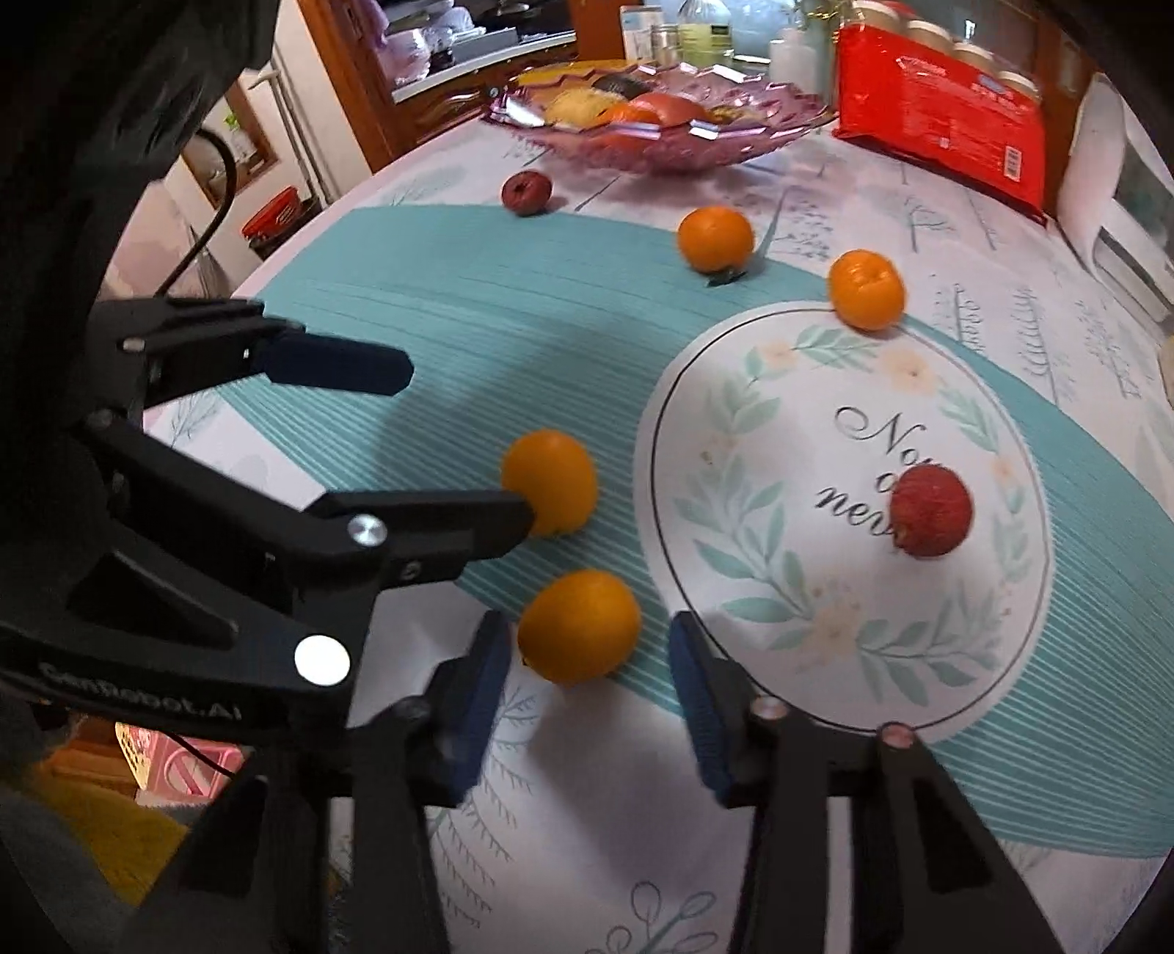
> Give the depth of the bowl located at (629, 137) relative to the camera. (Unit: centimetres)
19.1
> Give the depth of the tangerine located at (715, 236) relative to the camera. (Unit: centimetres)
18.3
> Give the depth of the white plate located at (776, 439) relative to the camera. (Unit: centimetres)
16.4
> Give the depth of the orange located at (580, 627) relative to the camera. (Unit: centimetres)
11.8
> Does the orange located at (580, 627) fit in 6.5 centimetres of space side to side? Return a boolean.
True
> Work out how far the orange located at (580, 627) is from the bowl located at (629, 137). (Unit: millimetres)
253
